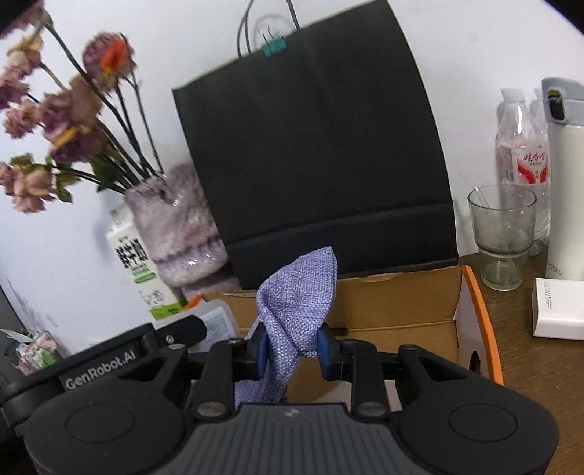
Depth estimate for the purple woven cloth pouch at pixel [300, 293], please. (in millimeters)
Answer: 150
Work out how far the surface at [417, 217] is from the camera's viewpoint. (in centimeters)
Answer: 24.0
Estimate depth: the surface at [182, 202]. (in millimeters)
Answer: 317
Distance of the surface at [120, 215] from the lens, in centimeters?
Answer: 38.2
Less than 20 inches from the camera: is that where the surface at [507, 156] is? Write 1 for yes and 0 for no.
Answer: 1
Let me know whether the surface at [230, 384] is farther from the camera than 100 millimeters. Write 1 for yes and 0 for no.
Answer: 0
